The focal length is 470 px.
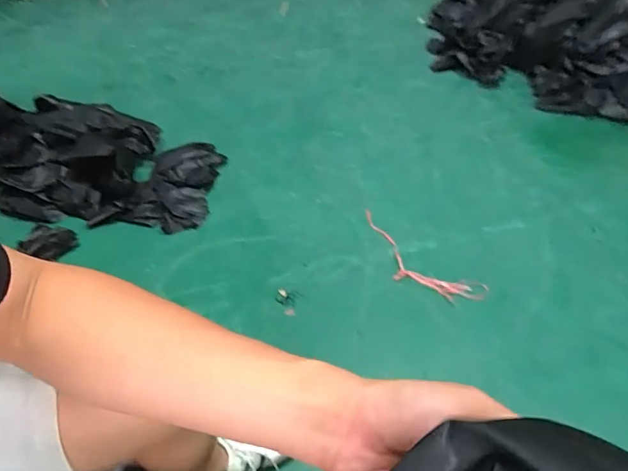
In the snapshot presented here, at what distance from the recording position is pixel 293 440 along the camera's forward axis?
0.268m

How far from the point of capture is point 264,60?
173.1 centimetres

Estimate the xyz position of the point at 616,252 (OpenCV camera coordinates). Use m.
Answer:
(0.767, 0.049, 1.268)

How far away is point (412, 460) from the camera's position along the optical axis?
0.677 ft

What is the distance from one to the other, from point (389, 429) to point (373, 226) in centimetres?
103.4

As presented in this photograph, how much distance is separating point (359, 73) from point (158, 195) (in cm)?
97.9

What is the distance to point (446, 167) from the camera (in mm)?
1437

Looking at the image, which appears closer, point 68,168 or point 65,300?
point 65,300

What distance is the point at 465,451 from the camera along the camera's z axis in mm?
203

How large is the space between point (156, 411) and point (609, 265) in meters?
1.273

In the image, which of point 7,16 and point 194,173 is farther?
point 7,16

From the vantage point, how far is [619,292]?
3.928 feet

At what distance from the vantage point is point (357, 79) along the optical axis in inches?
72.84

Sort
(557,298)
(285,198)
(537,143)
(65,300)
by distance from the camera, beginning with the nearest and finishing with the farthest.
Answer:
(65,300)
(557,298)
(285,198)
(537,143)

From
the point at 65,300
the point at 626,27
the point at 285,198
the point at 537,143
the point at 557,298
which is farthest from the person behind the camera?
the point at 626,27

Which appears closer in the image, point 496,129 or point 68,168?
point 68,168

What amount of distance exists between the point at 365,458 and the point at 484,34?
1.901m

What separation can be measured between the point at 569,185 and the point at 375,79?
2.575 ft

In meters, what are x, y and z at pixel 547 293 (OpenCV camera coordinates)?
(0.553, 0.144, 1.160)

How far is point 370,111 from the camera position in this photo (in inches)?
65.35

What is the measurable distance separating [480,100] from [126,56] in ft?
4.127

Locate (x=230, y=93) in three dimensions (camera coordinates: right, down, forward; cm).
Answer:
(-29.3, -48.2, 165.3)

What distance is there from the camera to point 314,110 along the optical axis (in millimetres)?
1581
